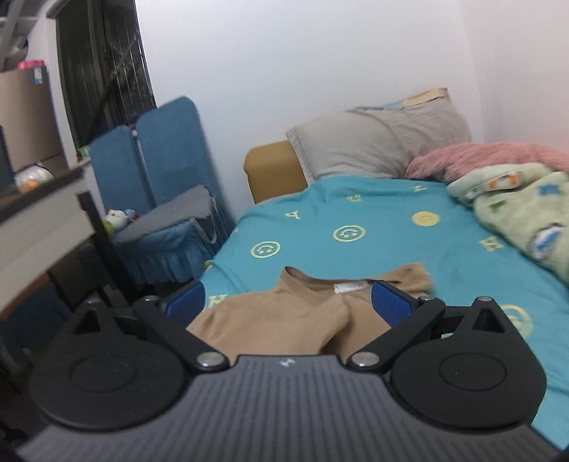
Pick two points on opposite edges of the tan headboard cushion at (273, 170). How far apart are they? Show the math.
Actual size: about 21.8 cm
Opposite edges: (247, 179), (299, 162)
Size in pixels = sqrt((299 - 247)^2 + (179 - 162)^2) = 55 px
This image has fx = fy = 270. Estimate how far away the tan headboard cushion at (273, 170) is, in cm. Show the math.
Distance from the camera = focal length * actual size / size in pixels = 270 * 21.8 / 55 = 107.0 cm
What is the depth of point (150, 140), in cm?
113.1
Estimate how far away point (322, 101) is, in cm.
100.4
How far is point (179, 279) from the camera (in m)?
0.964
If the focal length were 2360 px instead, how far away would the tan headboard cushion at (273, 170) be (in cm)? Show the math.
Distance from the camera = focal length * actual size / size in pixels = 2360 * 21.8 / 55 = 935.4 cm
